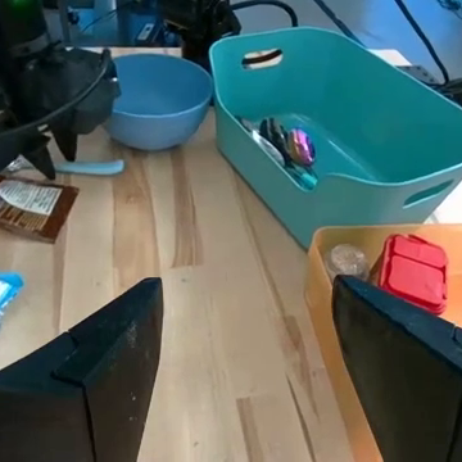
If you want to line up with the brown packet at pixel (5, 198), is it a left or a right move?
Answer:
Left!
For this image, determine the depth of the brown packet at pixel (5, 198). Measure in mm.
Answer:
Depth: 412mm.
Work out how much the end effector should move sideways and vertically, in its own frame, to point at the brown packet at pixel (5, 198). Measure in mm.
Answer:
You'd move 220mm left and 62mm down.
